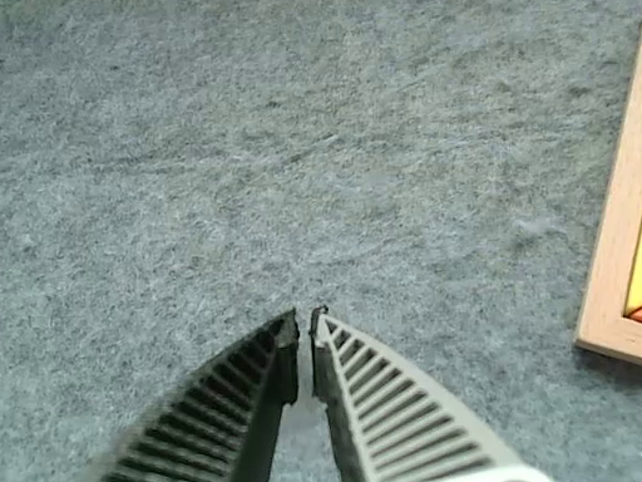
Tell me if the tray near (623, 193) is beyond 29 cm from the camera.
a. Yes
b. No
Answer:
b
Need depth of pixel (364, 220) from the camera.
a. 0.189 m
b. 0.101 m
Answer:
a
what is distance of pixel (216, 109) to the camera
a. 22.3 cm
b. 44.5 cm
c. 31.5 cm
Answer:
a
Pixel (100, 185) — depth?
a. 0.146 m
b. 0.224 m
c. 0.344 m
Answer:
b
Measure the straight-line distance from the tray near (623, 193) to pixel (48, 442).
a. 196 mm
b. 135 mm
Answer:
a
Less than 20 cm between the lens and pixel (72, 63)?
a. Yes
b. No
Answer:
b
